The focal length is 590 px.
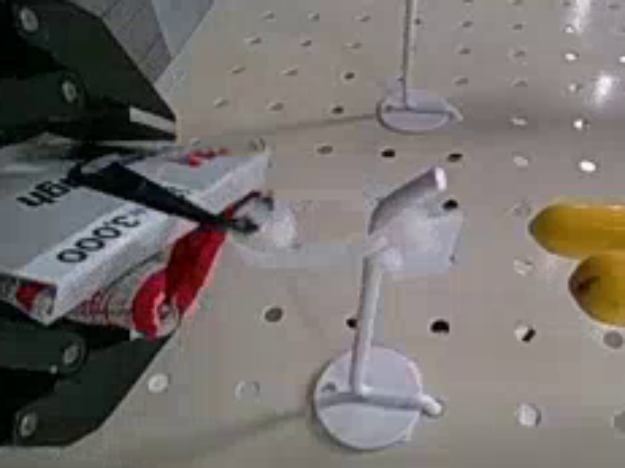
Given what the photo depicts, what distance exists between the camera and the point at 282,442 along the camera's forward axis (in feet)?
0.58

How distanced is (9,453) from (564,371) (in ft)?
0.56

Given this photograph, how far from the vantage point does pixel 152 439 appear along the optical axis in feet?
0.61

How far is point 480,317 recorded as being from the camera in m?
0.20

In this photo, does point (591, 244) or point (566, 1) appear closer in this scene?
point (591, 244)

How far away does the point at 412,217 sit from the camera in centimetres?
10.5

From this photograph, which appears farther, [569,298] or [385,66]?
[385,66]

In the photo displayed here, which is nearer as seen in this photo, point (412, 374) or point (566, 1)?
point (412, 374)

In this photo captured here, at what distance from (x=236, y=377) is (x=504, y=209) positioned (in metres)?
0.12

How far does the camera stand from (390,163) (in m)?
0.25

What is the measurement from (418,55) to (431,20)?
0.04m

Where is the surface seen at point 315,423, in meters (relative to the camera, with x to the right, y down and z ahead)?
(0.002, 0.057, 0.180)

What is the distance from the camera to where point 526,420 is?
0.560 ft

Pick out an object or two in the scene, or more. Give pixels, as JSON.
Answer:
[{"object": "tag", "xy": [101, 236]}]

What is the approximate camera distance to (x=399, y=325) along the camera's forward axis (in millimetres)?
198

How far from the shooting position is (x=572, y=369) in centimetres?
17.7

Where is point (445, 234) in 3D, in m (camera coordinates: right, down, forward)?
(0.027, 0.000, 0.116)
